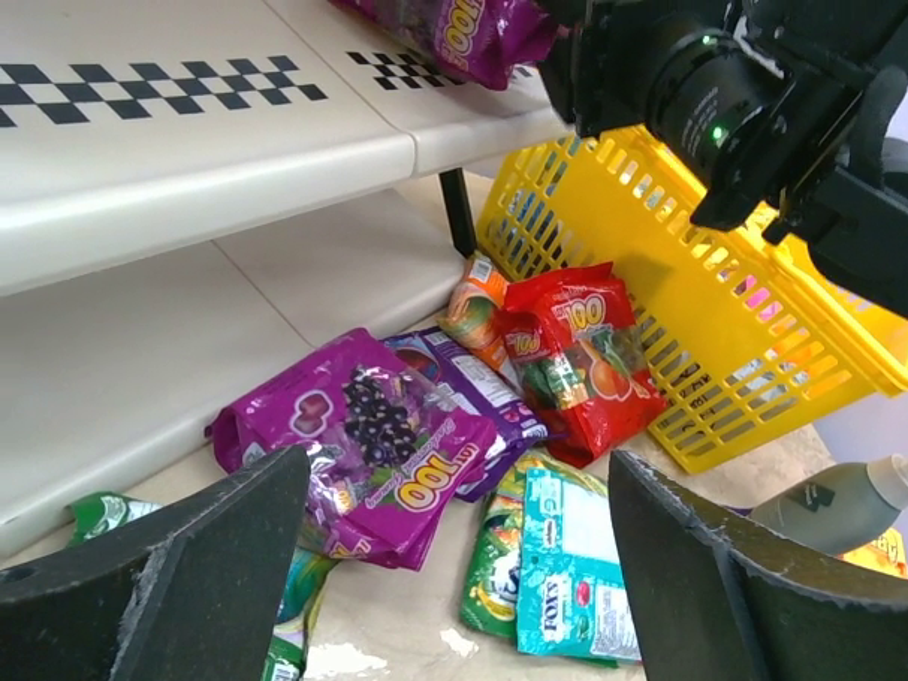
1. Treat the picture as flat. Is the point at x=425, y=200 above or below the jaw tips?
Above.
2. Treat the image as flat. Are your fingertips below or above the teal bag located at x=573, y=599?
Above.
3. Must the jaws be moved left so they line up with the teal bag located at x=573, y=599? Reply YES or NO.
NO
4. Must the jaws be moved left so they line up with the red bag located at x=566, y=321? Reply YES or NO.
NO
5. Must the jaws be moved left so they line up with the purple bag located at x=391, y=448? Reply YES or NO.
YES
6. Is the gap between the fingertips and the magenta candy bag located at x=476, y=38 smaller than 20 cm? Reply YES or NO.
NO
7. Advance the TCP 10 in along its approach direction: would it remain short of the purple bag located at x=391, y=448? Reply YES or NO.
NO
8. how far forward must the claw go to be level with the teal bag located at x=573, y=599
0.074 m forward.
